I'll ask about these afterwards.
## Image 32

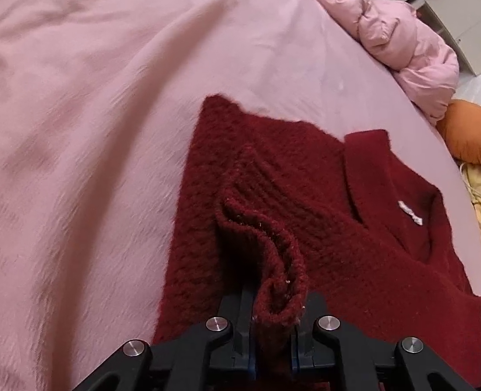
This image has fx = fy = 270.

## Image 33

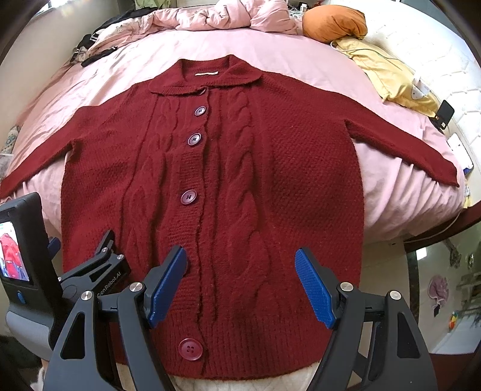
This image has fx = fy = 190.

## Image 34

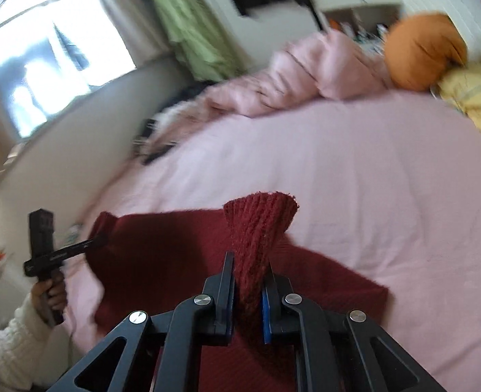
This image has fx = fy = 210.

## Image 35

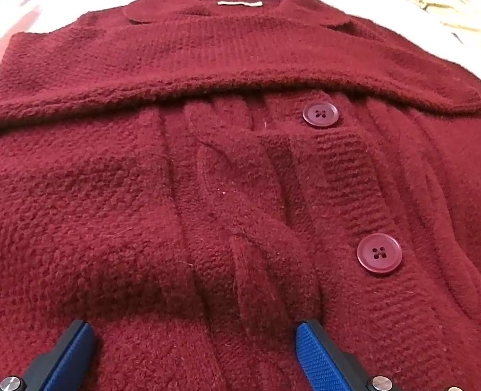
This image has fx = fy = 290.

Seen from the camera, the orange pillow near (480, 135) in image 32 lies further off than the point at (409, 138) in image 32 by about 8 in.
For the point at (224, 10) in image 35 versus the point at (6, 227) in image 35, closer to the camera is the point at (6, 227) in image 35.
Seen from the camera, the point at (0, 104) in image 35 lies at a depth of 6 in.
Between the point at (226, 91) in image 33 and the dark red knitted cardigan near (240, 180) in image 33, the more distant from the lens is the point at (226, 91) in image 33.
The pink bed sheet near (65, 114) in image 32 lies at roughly 4 in from the camera.
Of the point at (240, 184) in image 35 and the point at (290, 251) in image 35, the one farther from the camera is the point at (240, 184) in image 35.
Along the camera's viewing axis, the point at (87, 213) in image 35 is 5 in out.
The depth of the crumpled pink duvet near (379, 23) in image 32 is 24 in.
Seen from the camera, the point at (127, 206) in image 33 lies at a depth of 8 in.
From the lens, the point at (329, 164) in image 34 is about 16 in away.
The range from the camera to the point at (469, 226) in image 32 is 20 in.
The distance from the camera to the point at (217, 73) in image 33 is 15 in.
